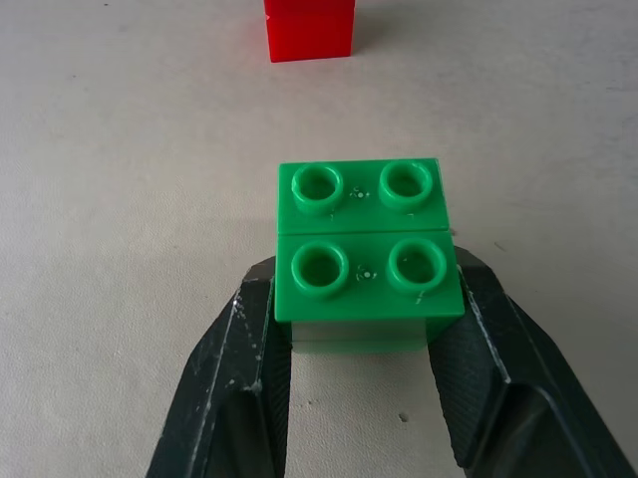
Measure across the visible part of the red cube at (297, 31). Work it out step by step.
Actual size ≈ 3.1 cm
Edges: (266, 31), (353, 31)
Apparent size = 353 − 266 = 87 px
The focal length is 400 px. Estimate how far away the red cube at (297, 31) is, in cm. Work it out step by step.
Distance = focal length × actual size ÷ apparent size = 400 × 3.1 ÷ 87 = 14.3 cm
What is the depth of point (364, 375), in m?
0.075
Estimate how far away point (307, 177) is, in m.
0.078
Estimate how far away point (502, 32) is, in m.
0.147
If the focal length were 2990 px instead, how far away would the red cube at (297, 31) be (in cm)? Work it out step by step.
Distance = focal length × actual size ÷ apparent size = 2990 × 3.1 ÷ 87 = 106.5 cm
